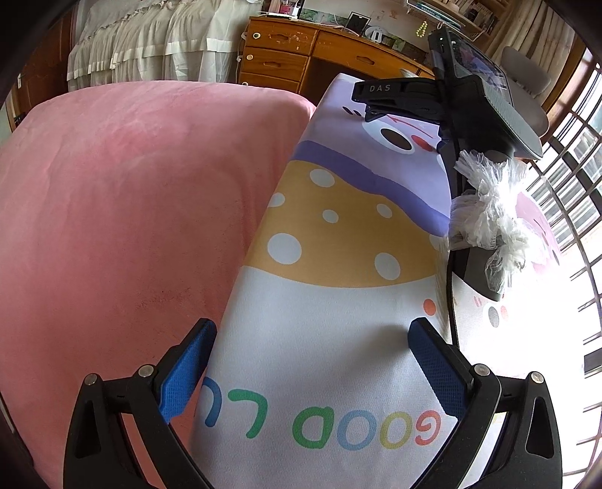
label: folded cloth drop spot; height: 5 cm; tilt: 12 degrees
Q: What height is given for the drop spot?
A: 5 cm
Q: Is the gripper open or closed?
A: open
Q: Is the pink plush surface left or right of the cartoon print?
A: left
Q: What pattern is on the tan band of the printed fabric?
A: white dots
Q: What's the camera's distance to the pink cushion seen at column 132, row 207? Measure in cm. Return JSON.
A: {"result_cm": 26.9}
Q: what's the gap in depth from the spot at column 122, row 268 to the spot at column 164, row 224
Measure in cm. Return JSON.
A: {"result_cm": 4.1}
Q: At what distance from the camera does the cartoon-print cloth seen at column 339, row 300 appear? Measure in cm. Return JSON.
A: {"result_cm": 11.7}
